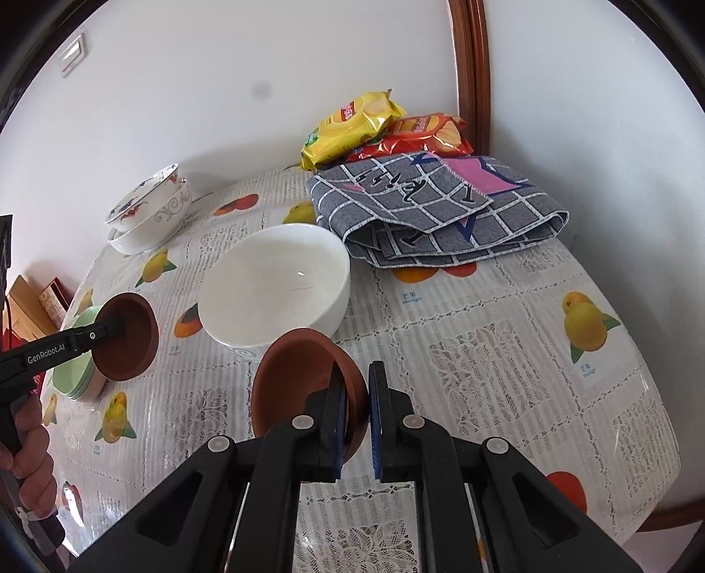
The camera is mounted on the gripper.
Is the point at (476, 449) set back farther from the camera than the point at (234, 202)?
No
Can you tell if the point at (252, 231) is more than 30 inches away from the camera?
No
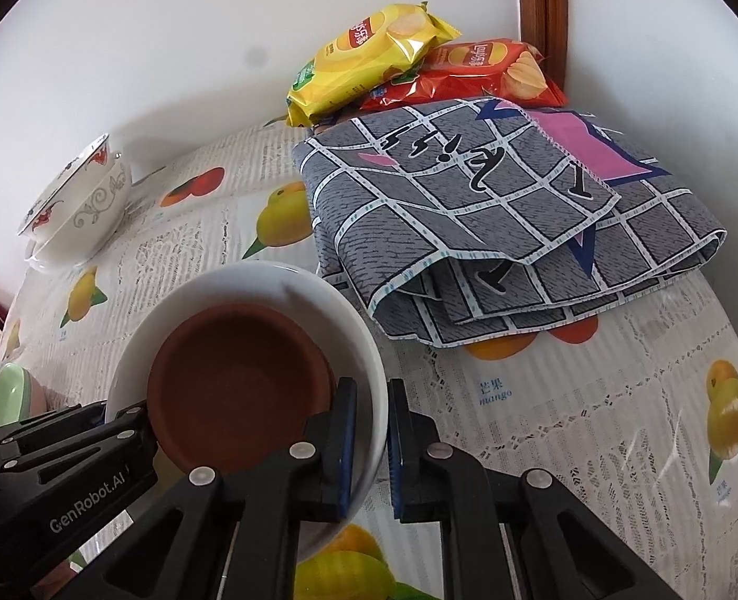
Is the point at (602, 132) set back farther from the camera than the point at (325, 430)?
Yes
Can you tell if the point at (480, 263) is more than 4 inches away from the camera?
Yes
